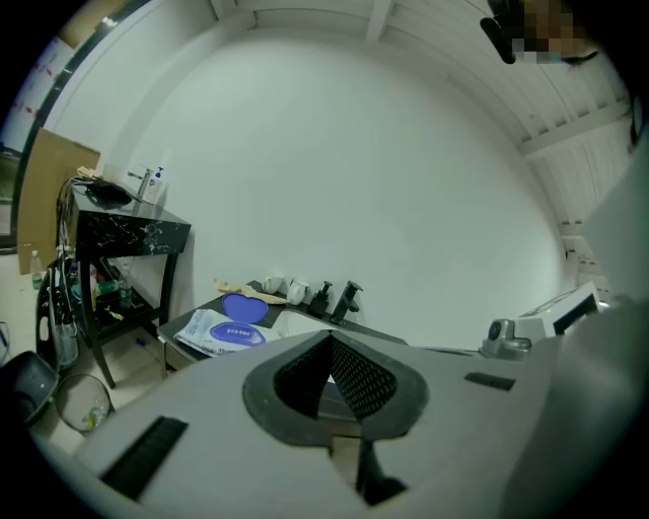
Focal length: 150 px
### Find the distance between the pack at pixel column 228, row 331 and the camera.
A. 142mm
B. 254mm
B

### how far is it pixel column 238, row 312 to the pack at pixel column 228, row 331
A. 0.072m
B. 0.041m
A

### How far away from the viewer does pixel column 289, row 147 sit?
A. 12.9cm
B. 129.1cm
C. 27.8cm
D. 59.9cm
D

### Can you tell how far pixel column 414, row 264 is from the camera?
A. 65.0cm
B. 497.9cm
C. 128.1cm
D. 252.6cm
A

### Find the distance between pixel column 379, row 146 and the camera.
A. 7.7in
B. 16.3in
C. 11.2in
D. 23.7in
D

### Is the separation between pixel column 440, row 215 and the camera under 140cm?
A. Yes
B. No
A

